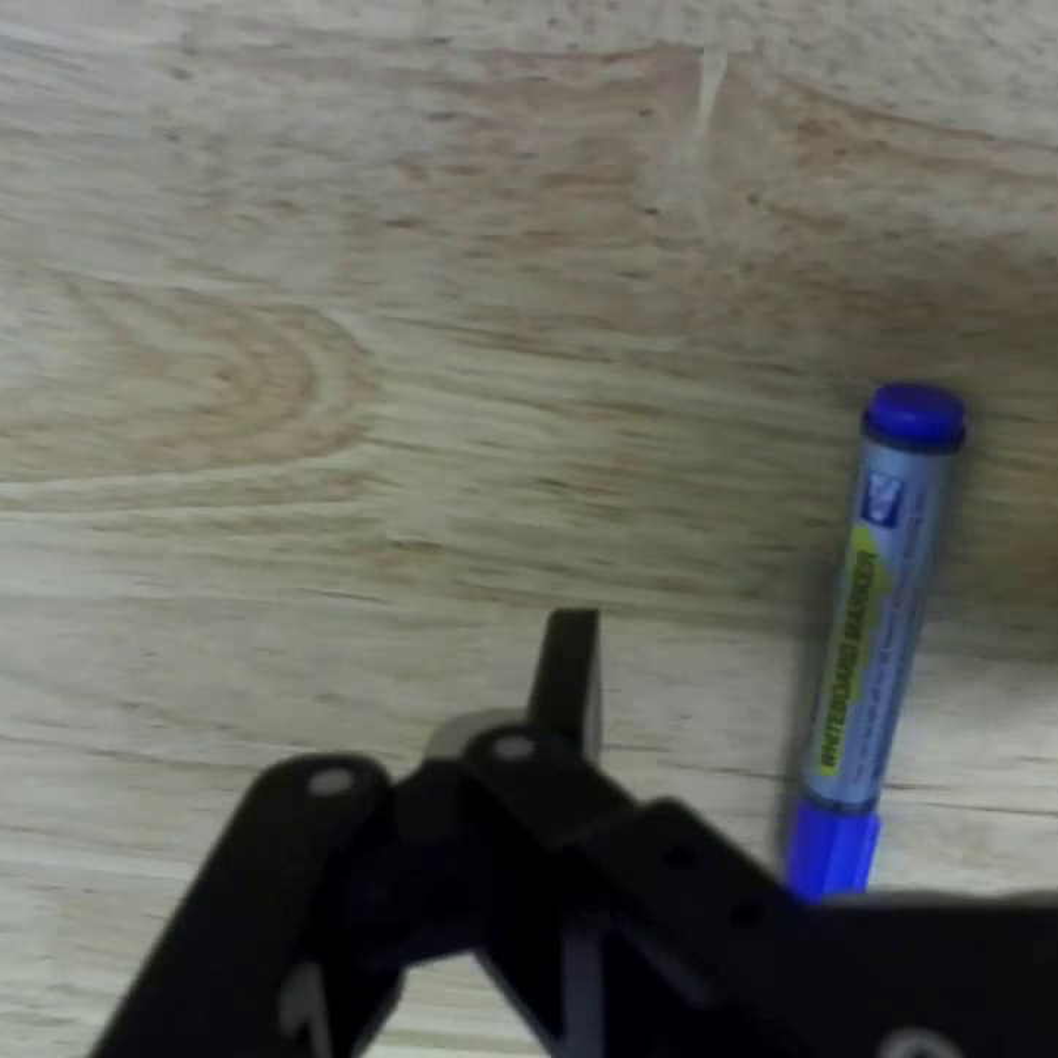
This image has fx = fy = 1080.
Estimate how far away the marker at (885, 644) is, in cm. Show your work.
Real size ≈ 1.8 cm
Endpoints: (831, 634), (916, 650)
Size in pixels = √((916 - 831)² + (650 - 634)²) = 86 px
Distance = focal length × real size / size in pixels = 1080 × 1.8 / 86 = 22.6 cm
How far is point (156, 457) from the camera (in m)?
0.21
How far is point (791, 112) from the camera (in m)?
0.18
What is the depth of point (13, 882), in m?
0.26
